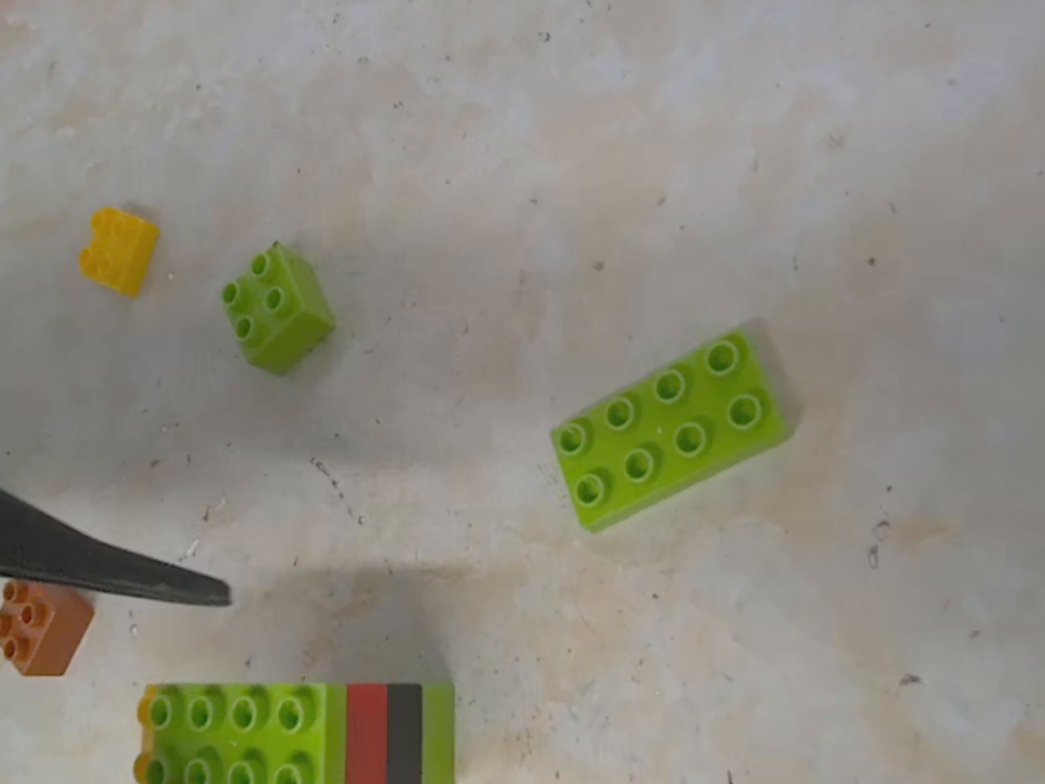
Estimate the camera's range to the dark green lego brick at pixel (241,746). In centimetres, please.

~24.2cm

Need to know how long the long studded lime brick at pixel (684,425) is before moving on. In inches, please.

~2.5in

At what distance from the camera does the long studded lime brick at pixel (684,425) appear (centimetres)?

~25.1cm

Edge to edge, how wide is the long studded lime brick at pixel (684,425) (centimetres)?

~3.3cm

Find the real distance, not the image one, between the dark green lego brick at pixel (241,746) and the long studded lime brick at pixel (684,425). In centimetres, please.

~14.7cm

